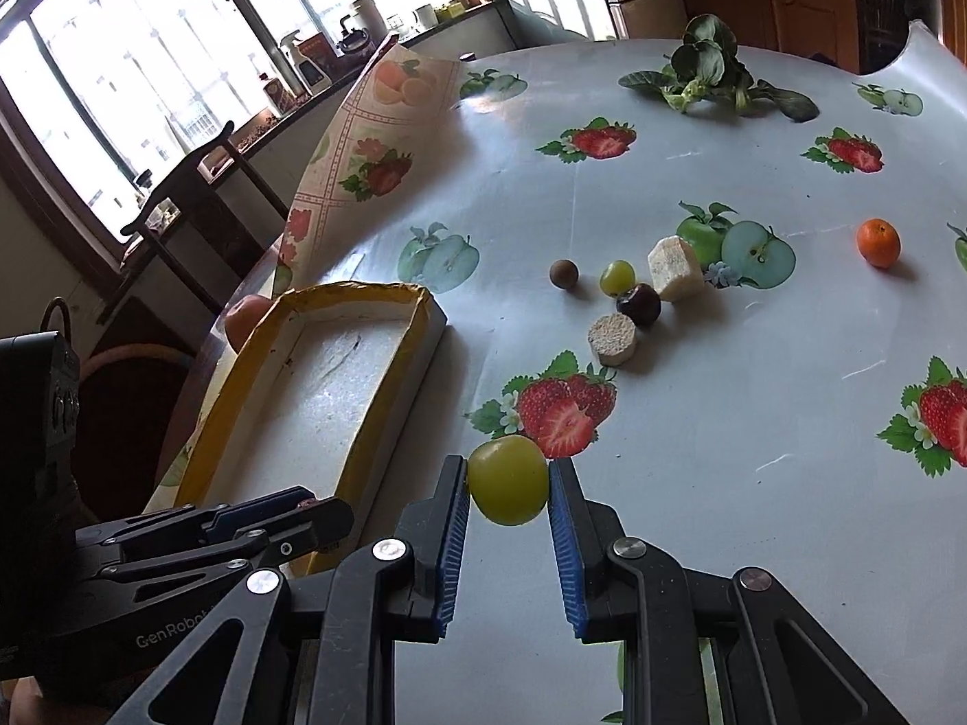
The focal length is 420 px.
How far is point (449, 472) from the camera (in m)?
0.111
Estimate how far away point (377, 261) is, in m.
0.408
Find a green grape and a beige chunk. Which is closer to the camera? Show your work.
Green grape: at (507, 471), depth ≈ 11.4 cm
Beige chunk: at (674, 266), depth ≈ 24.5 cm
Compare the depths: 11.4 < 24.5
Closer to the camera: green grape
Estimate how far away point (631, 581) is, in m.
0.071
